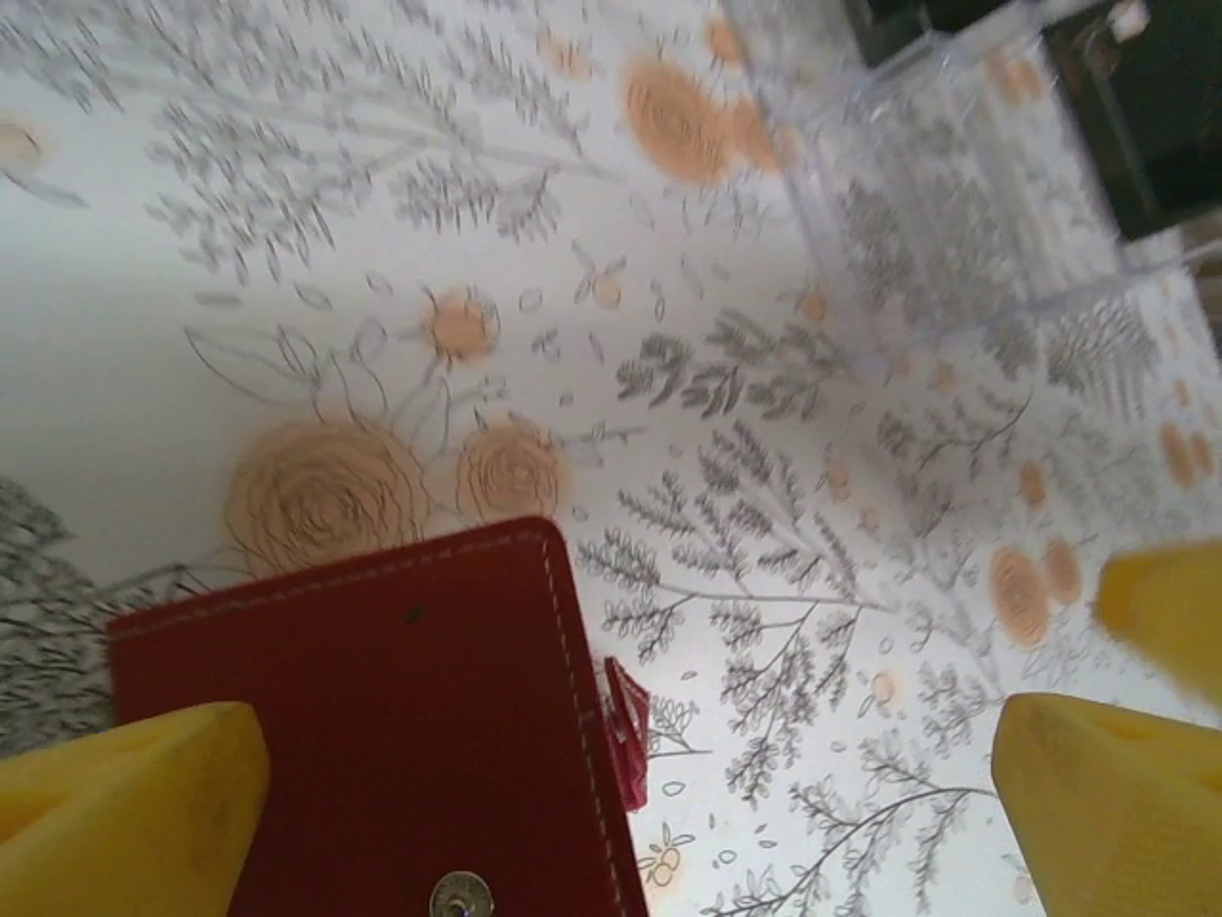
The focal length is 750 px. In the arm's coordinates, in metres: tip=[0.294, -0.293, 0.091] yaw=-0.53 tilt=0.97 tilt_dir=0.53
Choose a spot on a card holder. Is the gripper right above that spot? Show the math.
Card holder: at (382, 726)
Spot straight below the gripper: (527, 733)
Error right in the image ≈ -0.019 m
Error up in the image ≈ 0.001 m
Image right, in the arm's axes = (cos(yaw), sin(yaw)) = (cos(-0.53), sin(-0.53)) = (0.863, -0.506)
Image up, in the arm's axes = (-sin(yaw), cos(yaw)) = (0.506, 0.863)
Move = error right × image right + error up × image up = -0.019 × (0.863, -0.506) + 0.001 × (0.506, 0.863) = (-0.016, 0.010) m
Goal = tip + move = (0.294, -0.293) + (-0.016, 0.010) = (0.278, -0.283) m
Length of the move = √((-0.016)² + 0.010²) = 0.019 m
Lined up (within 0.02 m)? 0.019 < 0.02, so yes
